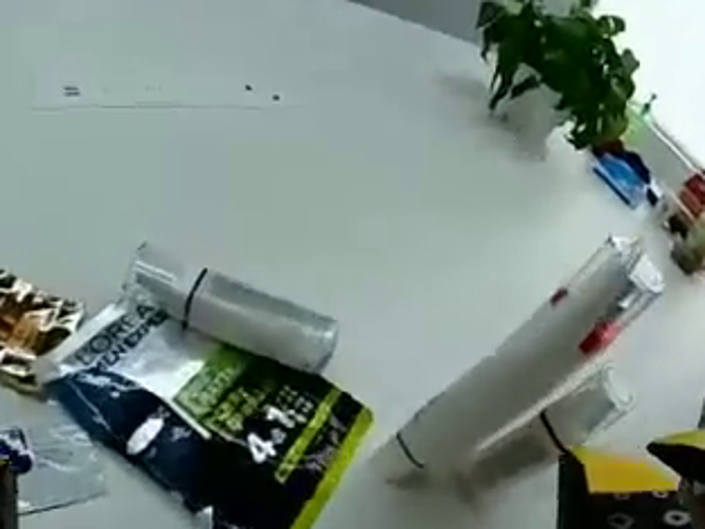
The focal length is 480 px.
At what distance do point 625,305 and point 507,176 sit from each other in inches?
20.14

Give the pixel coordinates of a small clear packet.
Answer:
(21, 451)

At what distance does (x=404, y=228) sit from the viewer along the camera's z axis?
1.453 feet

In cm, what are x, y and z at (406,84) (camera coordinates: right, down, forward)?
(9.9, -30.8, 77.7)

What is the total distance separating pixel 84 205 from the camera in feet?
0.932

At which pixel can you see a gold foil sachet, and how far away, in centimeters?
(16, 329), 20.3 centimeters

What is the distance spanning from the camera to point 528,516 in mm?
279

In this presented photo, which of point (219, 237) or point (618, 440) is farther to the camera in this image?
point (618, 440)

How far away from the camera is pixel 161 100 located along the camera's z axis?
411mm

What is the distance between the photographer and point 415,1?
2653 millimetres

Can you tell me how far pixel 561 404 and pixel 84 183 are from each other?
33.3 cm

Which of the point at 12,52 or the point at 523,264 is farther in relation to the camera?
the point at 523,264

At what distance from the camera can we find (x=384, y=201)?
0.460 metres

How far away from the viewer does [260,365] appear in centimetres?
26.3

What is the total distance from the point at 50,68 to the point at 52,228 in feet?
0.750

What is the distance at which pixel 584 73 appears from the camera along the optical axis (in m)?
0.749

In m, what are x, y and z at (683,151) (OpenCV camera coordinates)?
(1.639, -0.517, 1.865)

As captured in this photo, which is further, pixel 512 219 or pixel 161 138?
pixel 512 219

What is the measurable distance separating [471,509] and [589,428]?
0.100m
